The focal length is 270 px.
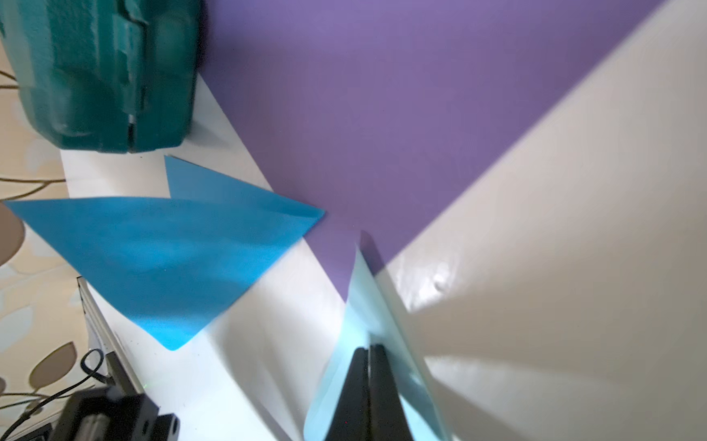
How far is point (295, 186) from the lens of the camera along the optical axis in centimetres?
10.1

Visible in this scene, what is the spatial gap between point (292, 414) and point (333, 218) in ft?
0.365

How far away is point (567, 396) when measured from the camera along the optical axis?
6.3 centimetres

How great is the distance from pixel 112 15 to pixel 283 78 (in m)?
0.069

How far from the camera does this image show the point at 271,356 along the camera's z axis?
0.480ft

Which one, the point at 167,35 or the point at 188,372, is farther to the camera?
the point at 188,372

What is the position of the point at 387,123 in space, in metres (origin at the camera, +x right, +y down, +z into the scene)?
(0.009, -0.023, 0.069)

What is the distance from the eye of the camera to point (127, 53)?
105 millimetres

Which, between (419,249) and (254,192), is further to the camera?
(254,192)

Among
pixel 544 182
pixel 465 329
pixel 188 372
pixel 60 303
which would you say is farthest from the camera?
pixel 60 303

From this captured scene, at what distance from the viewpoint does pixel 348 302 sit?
97 millimetres

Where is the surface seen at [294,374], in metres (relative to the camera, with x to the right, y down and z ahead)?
(-0.029, 0.069, 0.135)

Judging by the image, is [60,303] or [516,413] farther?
[60,303]

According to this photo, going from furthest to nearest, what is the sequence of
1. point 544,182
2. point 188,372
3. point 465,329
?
point 188,372 → point 465,329 → point 544,182

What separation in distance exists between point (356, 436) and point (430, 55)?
0.081 meters

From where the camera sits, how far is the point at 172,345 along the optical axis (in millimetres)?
212

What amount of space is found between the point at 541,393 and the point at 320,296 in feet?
0.240

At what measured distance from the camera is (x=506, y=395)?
0.072 metres

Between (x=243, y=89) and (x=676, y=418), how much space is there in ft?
0.478

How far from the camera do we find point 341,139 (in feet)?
0.262

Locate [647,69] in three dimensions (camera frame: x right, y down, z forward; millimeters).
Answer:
(47, -23, 41)

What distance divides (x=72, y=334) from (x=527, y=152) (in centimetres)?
88.0

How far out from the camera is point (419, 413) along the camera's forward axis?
0.089m
